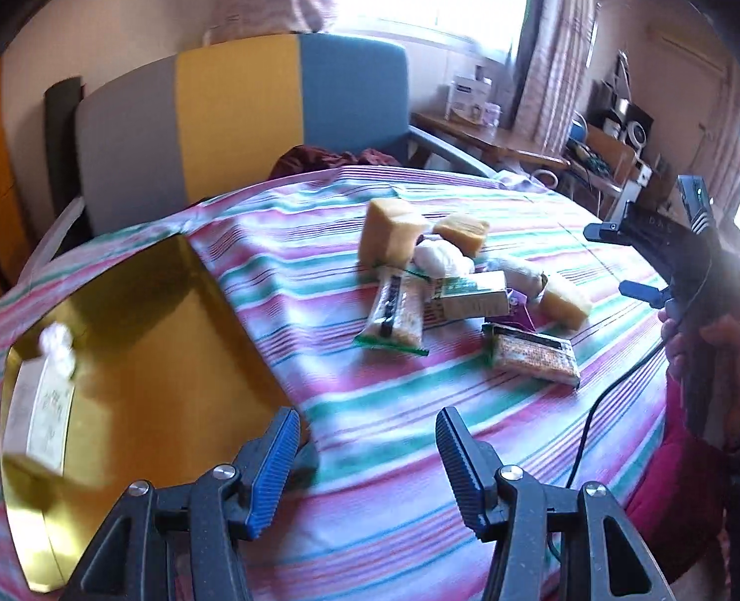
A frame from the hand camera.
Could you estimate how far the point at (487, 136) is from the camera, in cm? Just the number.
99.3

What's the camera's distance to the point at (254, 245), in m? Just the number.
0.333

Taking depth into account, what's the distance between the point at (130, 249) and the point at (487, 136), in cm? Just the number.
117.0

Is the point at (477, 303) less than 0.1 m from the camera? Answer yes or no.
no

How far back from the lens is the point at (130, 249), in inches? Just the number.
13.8

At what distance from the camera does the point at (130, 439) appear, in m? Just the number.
0.173

